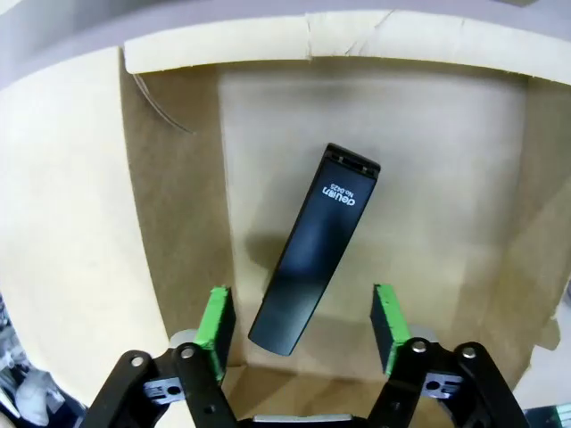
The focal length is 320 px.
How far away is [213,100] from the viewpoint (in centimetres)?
17.8

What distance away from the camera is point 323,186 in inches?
6.12

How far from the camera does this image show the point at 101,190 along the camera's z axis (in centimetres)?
12.6

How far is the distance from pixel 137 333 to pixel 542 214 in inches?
8.57

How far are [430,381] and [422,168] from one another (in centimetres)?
11.9

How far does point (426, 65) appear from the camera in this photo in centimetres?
15.0

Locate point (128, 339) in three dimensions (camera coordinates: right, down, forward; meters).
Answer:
(-0.088, 0.066, 0.160)

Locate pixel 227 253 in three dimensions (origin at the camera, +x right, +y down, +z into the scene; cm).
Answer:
(-3.9, 2.2, 21.8)

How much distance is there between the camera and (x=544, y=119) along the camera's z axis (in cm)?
11.8

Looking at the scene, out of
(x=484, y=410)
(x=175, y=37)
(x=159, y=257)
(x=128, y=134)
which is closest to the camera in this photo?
(x=484, y=410)

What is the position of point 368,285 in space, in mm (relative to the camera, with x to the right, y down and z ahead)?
(56, 43, 209)

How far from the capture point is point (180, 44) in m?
0.097

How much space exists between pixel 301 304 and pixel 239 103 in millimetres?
120

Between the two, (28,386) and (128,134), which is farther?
(28,386)

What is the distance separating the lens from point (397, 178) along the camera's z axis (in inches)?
7.03

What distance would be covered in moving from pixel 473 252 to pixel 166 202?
18.2cm

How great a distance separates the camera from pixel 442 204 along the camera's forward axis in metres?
0.177

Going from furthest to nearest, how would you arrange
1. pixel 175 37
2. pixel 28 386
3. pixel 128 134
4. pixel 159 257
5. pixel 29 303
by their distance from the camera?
1. pixel 28 386
2. pixel 29 303
3. pixel 159 257
4. pixel 128 134
5. pixel 175 37

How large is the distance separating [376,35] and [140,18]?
179 mm

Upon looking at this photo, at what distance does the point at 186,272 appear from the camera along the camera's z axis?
6.69 inches

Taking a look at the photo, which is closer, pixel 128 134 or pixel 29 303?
pixel 128 134

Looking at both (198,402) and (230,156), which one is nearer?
(198,402)

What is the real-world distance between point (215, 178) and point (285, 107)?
2.34 inches
